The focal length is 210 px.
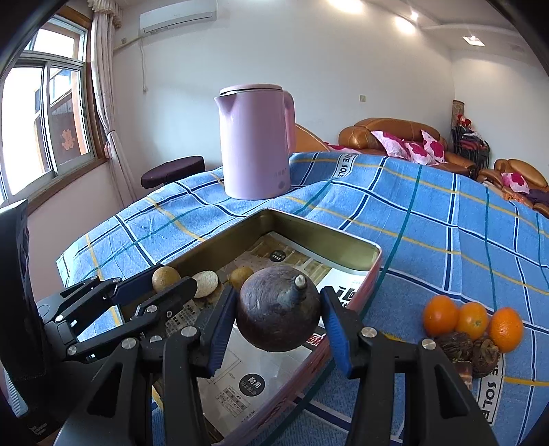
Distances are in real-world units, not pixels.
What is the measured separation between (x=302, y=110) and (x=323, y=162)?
2.02 metres

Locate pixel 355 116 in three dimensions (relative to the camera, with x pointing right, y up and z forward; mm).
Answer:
(977, 1497, 2187)

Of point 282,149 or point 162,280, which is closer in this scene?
point 162,280

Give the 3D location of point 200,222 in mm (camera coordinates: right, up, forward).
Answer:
(-125, 22, 328)

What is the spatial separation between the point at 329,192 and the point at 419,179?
7.12 inches

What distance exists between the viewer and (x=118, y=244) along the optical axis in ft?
0.89

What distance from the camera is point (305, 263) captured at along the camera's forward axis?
228 mm

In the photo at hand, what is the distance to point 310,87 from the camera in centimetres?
189.5

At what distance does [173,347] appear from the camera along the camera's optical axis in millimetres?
63

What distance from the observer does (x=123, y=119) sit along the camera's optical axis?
1490 millimetres

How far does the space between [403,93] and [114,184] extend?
12.296ft

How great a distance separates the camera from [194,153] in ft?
6.39

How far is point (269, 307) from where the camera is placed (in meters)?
0.10

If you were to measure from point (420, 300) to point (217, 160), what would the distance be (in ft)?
7.29

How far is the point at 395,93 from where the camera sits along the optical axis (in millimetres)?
2101

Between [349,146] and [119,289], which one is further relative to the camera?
[349,146]

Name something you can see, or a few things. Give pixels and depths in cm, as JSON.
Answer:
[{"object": "open metal tin", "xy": [308, 233], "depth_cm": 23.1}, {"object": "brown round fruit", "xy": [165, 279], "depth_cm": 14.3}, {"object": "dark purple fruit", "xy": [277, 310], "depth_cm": 9.5}, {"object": "pink kettle", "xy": [255, 143], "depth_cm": 33.6}, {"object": "pale round fruit", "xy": [205, 283], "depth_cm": 17.3}]

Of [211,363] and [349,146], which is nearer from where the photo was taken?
[211,363]
